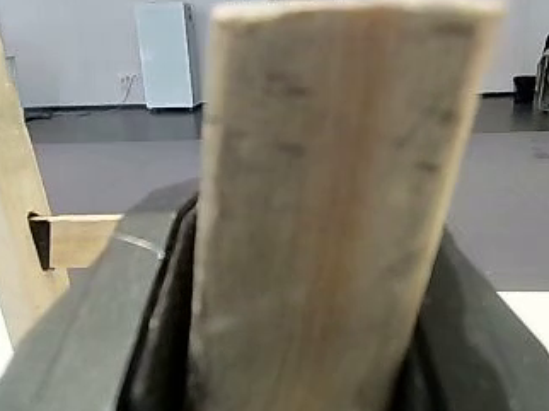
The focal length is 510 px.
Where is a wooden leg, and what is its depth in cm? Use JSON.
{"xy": [343, 98], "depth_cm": 5.6}
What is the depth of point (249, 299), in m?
0.06
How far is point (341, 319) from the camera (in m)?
0.06
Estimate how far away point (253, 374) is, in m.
0.06
